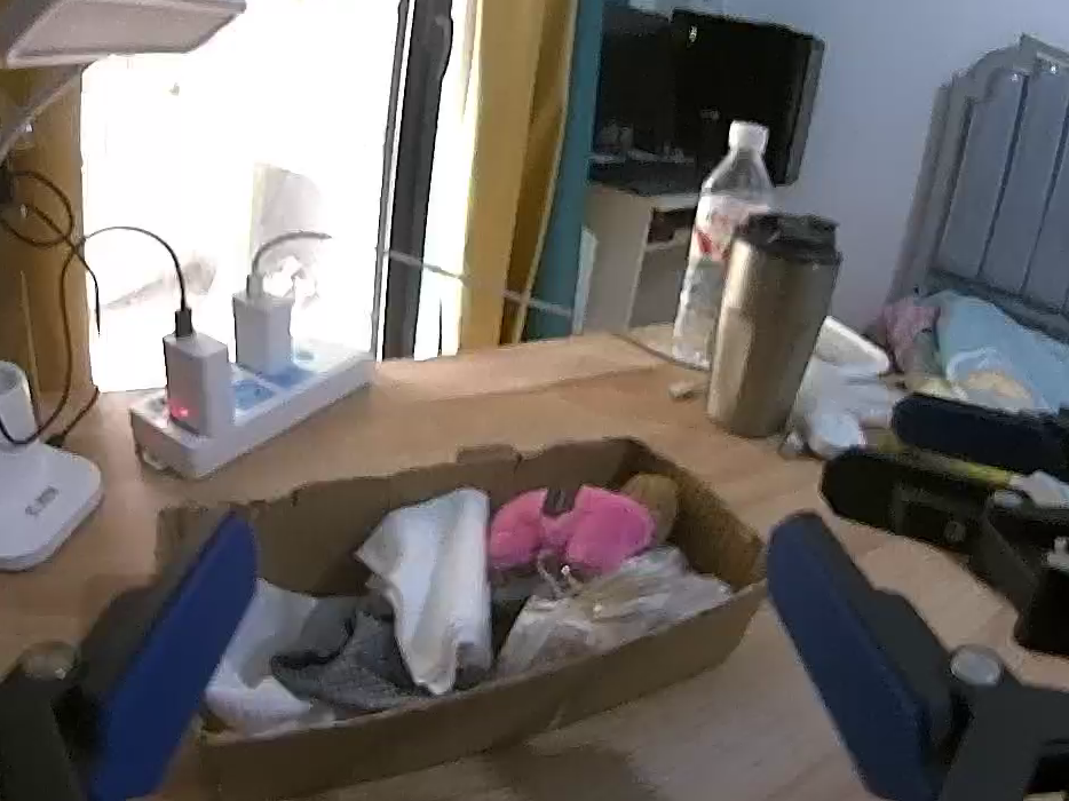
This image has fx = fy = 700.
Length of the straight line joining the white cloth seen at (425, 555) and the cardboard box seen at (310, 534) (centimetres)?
Around 6.0 cm
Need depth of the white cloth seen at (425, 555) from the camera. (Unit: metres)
Around 0.297 m
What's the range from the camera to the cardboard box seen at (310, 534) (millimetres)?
Around 315 mm
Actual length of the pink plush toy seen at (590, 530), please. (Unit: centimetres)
Around 7.7 cm
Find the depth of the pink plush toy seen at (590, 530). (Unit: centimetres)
Around 29.9 cm
